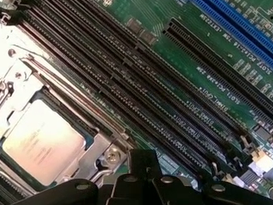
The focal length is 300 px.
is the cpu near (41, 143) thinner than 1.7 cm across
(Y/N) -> N.
